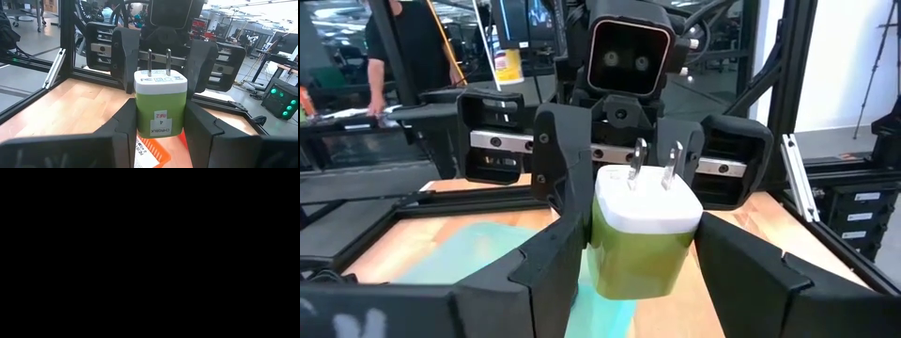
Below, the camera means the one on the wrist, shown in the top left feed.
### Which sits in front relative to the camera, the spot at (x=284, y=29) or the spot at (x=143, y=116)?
the spot at (x=143, y=116)

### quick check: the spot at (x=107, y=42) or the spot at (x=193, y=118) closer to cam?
the spot at (x=193, y=118)

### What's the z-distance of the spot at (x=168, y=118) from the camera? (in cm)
9.1 centimeters

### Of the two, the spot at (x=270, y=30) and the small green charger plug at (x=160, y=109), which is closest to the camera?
the small green charger plug at (x=160, y=109)

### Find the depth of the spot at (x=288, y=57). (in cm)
336.7 centimeters

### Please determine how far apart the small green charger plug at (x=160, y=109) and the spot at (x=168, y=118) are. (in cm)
0.8 centimeters

